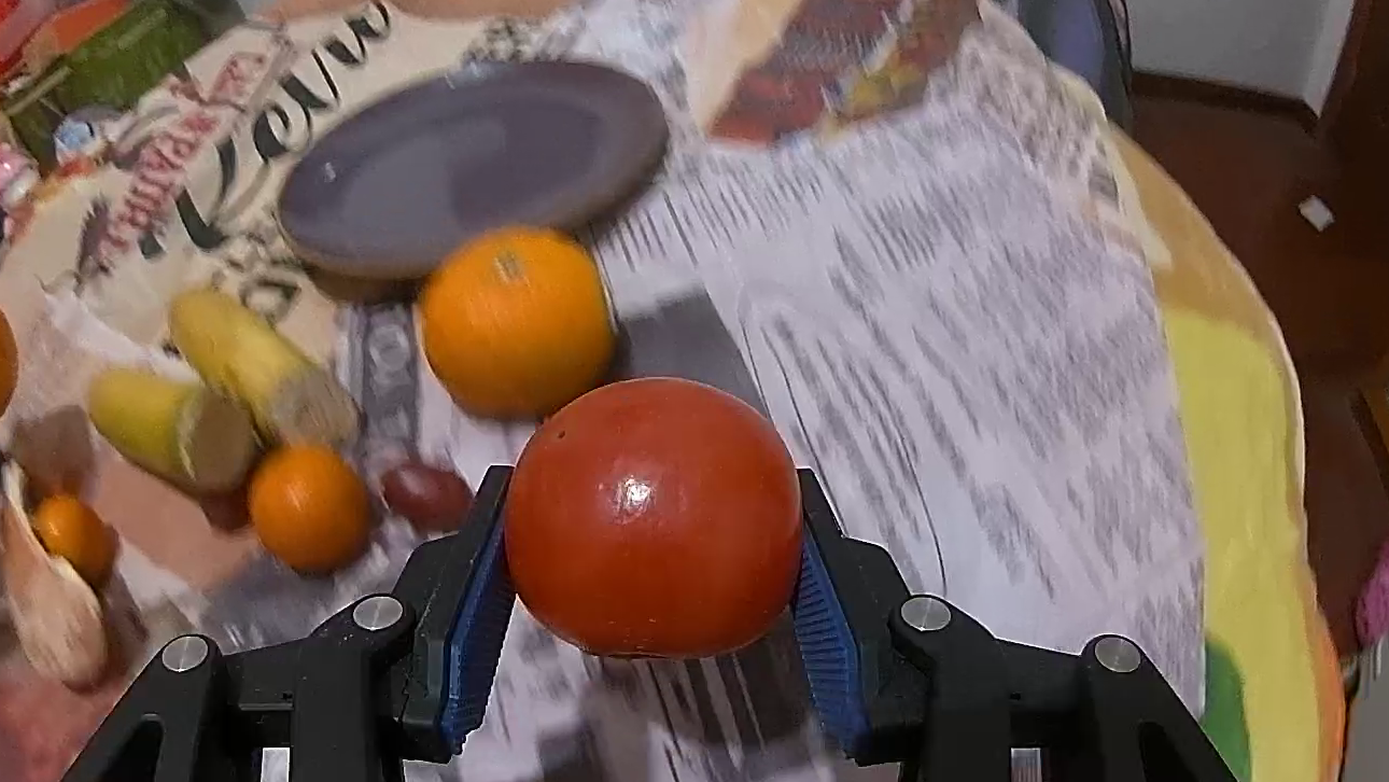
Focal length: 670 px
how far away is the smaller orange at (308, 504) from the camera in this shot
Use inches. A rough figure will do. 7
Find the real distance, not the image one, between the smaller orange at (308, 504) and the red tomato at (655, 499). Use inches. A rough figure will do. 5
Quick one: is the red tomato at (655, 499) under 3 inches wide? Yes.
